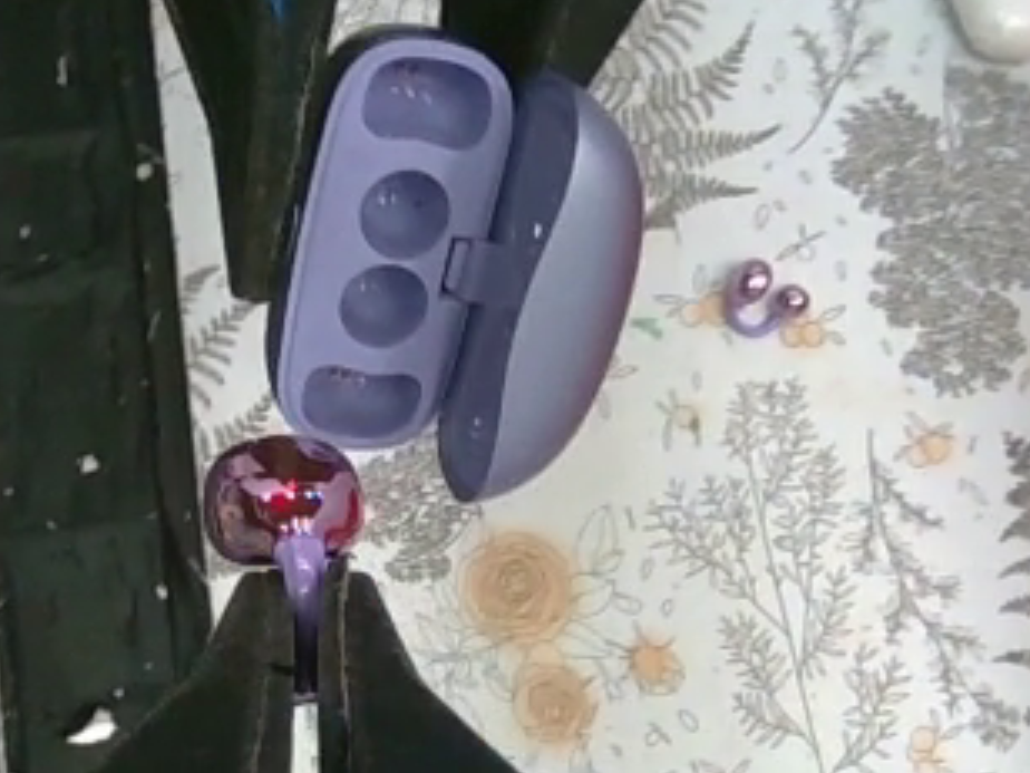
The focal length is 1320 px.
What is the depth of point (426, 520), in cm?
46.8
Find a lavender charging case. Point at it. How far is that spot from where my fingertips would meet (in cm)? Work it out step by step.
Where the fingertips would meet: pixel (313, 595), depth: about 14.9 cm
Lavender charging case: pixel (469, 229), depth: about 19.1 cm
Forward = object depth - fingertip depth = 19.1 - 14.9 = 4.2 cm
Right of the fingertips: about 2.2 cm
Down from the fingertips: about -4.8 cm
Straight-line distance = sqrt(forward^2 + right^2 + down^2) = sqrt(4.2^2 + 2.2^2 + (-4.8)^2) = 6.7 cm
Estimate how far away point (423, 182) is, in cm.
18.9
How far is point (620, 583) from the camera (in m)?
0.467
